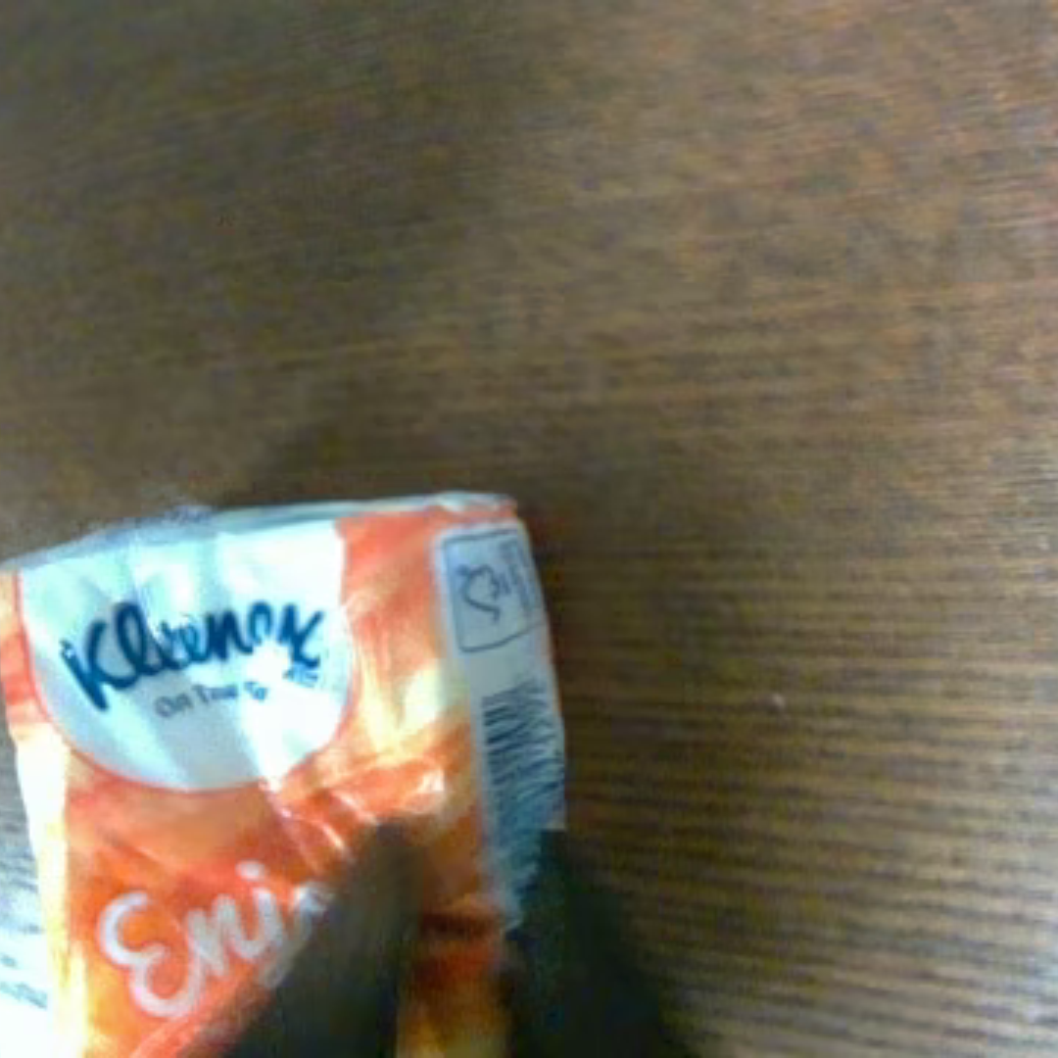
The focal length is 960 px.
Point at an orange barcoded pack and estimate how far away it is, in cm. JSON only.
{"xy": [277, 677], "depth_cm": 8.8}
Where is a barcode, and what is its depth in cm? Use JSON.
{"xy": [518, 709], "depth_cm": 9.0}
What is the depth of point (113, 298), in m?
0.129
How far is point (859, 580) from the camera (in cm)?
9.3
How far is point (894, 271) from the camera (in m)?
0.091
